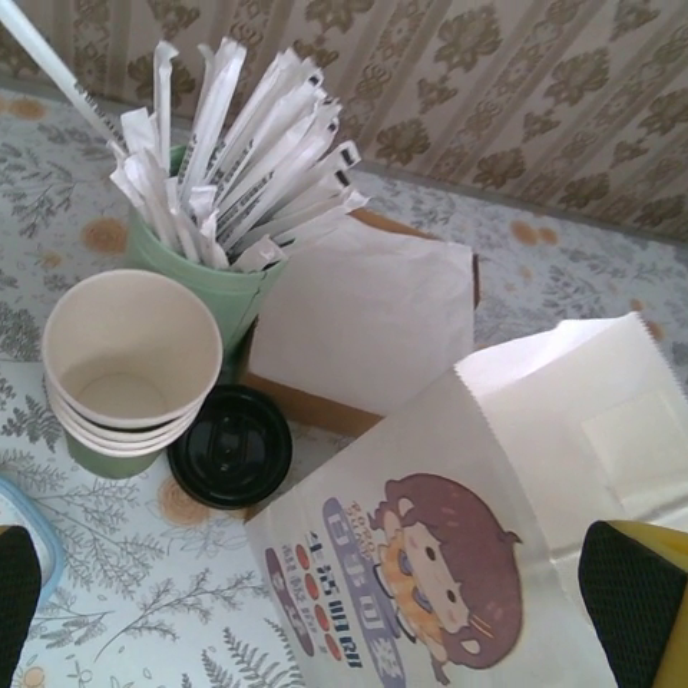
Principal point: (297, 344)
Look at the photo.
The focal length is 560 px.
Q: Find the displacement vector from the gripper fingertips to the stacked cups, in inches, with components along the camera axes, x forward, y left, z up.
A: [10.6, 4.3, 1.0]
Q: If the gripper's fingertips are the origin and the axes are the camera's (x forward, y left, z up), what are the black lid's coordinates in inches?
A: [12.9, 2.1, -1.6]
